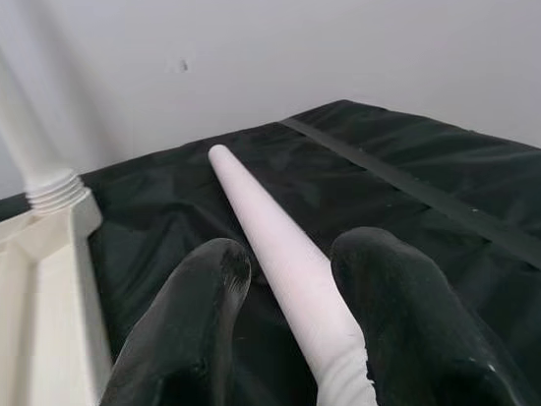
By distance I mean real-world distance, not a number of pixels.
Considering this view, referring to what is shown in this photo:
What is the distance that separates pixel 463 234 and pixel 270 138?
345 mm

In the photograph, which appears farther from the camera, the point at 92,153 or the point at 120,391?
the point at 92,153

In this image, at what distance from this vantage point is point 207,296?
0.069 m

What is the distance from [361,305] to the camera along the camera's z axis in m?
0.083

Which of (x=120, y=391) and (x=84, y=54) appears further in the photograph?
(x=84, y=54)

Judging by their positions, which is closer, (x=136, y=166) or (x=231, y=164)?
(x=231, y=164)

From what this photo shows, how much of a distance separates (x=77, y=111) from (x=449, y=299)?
0.549 meters

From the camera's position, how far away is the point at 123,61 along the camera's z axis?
0.514m

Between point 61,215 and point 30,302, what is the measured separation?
9.6 cm

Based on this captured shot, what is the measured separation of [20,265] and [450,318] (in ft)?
1.127

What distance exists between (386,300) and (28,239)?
359mm

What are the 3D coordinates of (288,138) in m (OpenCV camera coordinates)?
(0.024, -0.086, 0.534)

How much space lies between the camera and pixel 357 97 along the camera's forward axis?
0.575 metres

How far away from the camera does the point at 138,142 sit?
541mm

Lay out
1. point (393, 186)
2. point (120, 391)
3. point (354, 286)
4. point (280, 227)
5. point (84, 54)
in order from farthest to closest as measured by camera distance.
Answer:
1. point (84, 54)
2. point (393, 186)
3. point (280, 227)
4. point (354, 286)
5. point (120, 391)

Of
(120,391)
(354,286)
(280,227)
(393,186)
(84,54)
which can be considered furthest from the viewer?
(84,54)

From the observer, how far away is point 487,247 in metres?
0.225

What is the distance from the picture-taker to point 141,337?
0.063m

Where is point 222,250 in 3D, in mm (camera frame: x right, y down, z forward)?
(-10, 10, 87)

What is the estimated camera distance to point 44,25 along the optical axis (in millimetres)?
477

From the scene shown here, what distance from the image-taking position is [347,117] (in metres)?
0.547

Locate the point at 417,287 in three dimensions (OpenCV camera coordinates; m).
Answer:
(0.025, 0.014, 0.067)

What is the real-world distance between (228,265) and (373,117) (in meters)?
0.473
